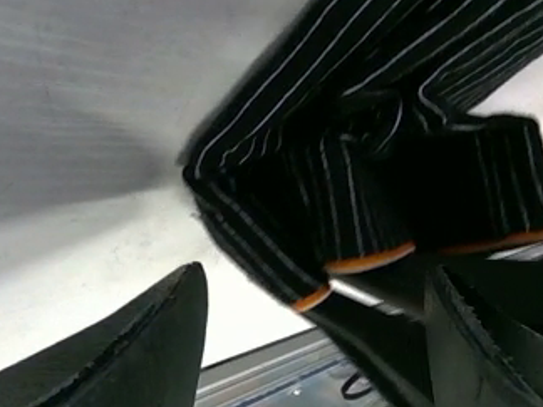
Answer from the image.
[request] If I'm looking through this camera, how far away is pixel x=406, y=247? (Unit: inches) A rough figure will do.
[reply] 6 inches.
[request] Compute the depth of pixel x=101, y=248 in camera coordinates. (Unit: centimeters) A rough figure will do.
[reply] 17 centimeters.
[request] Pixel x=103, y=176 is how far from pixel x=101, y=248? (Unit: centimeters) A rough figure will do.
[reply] 3 centimeters.
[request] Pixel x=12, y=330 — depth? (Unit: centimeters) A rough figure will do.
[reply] 18 centimeters.
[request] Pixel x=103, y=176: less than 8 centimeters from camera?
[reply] No.
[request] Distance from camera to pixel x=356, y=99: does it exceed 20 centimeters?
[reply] No.
